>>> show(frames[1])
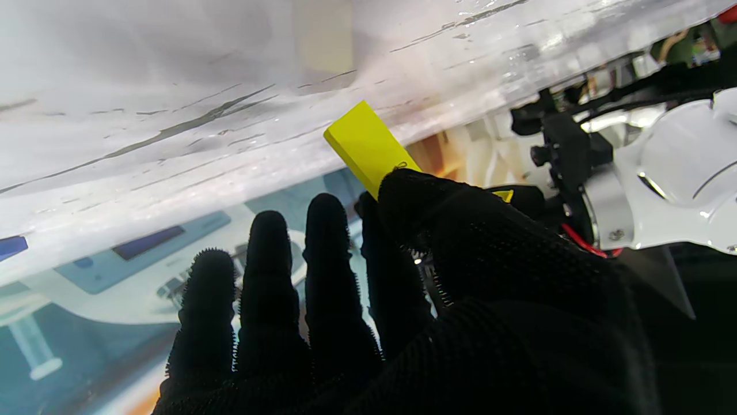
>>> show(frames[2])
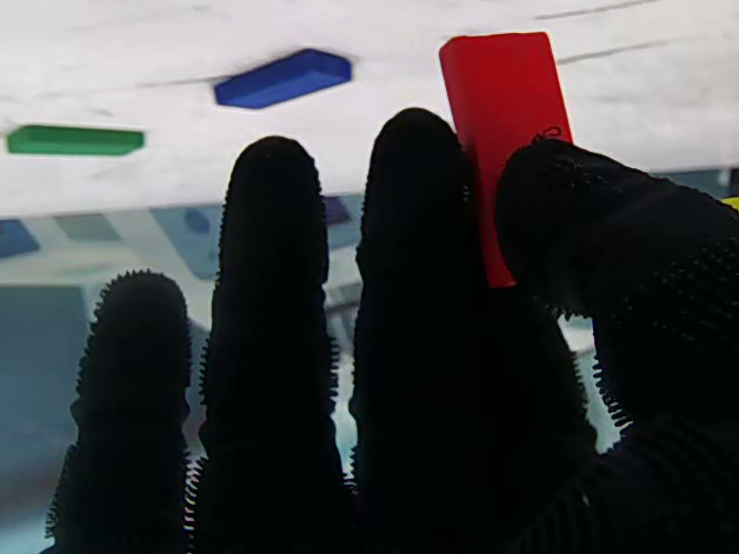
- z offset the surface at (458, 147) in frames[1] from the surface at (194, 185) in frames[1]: 136.8 centimetres
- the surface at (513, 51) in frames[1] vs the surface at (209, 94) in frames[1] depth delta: 9.2 centimetres
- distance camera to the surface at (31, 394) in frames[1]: 46.4 centimetres
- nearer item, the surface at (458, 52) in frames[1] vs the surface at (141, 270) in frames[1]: The surface at (458, 52) in frames[1]
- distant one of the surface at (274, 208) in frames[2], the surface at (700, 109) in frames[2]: The surface at (700, 109) in frames[2]
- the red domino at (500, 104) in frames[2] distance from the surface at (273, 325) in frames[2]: 5.1 centimetres
